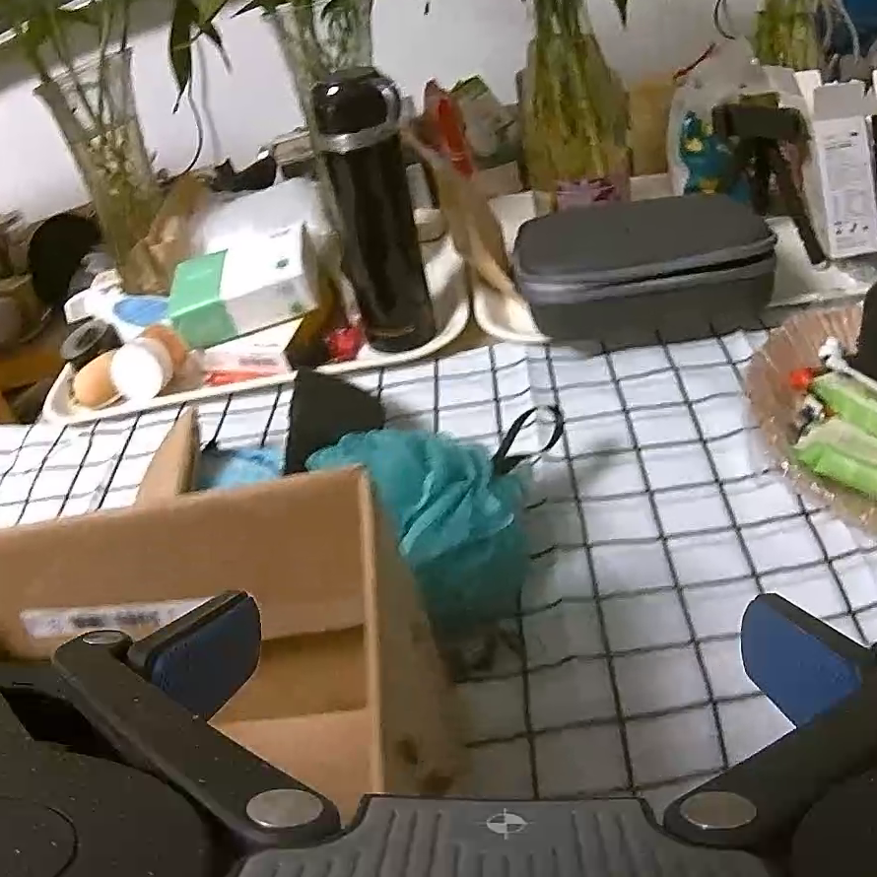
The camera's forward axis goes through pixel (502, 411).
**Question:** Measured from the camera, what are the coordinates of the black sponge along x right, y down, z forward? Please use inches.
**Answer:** [-4.8, -0.3, 20.3]

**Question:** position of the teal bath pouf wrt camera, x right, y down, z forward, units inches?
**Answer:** [-0.8, 1.6, 14.9]

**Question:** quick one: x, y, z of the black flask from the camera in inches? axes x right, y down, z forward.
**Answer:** [-4.0, -6.2, 22.0]

